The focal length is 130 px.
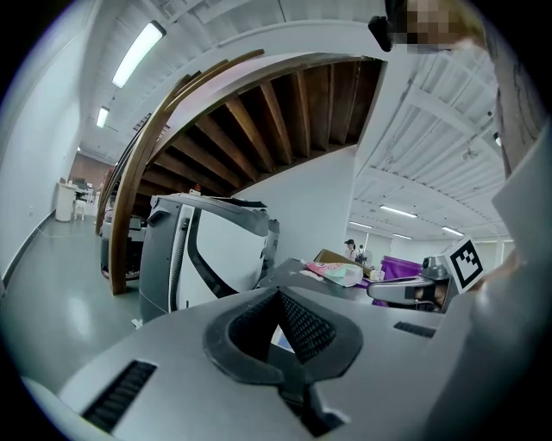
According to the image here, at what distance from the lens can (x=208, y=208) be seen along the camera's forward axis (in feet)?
1.73

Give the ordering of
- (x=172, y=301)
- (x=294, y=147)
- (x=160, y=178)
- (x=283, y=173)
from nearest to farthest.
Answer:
(x=172, y=301)
(x=160, y=178)
(x=294, y=147)
(x=283, y=173)

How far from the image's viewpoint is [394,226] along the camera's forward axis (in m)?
3.67

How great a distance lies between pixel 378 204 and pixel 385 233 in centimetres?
158.8

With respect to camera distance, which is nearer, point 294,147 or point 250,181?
point 294,147

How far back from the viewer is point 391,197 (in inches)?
103.18

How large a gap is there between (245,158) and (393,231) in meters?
5.20

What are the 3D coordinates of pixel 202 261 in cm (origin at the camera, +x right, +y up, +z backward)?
(-30.4, -16.5, -49.8)

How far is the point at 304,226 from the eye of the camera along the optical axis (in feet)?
5.24

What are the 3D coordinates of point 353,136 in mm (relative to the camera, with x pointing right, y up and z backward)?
(1116, 1220, -1483)

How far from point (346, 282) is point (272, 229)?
926 millimetres

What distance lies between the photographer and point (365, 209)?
368.4cm

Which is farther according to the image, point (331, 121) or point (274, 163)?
point (274, 163)

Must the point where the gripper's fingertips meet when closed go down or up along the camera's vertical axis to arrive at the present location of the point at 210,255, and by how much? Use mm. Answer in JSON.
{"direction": "down", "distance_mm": 85}

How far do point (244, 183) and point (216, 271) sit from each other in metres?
1.60

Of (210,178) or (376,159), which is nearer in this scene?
(210,178)

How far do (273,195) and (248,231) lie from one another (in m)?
1.25

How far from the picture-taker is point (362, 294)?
0.41m

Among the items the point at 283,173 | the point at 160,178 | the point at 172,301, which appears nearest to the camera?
the point at 172,301

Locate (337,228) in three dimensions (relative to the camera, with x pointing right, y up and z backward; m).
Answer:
(0.804, -0.080, -1.556)

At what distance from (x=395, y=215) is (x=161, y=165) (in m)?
5.39

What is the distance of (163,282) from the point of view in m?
0.48

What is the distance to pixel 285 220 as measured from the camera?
164.7 centimetres

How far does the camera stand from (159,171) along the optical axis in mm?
1069

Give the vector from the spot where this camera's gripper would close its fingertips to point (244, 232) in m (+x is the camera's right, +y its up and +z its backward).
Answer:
(-0.135, 0.008, -0.436)

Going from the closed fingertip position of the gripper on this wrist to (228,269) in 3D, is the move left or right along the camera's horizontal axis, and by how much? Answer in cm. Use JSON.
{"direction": "left", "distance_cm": 20.3}

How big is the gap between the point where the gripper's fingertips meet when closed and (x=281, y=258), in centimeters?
153.0
